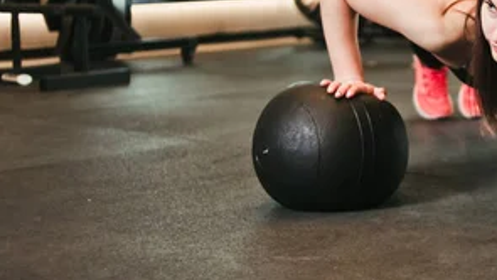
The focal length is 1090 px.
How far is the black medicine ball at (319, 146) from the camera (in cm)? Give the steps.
Edge pixels: (250, 147), (408, 146)
Actual size ≈ 27.5 cm
Size in the image = sqrt((408 - 250)^2 + (147 - 146)^2) = 158 px
Depth = focal length * actual size / size in the image = 1090 * 27.5 / 158 = 189.7 cm
